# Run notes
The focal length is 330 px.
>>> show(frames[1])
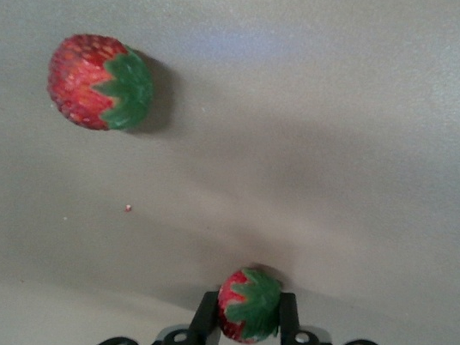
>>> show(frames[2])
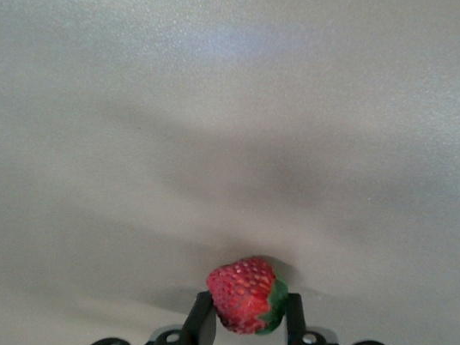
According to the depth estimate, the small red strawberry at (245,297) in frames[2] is 13.6cm from the camera.
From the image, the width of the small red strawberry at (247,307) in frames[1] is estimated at 2.7cm.
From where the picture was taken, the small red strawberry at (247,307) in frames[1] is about 14.2cm away.
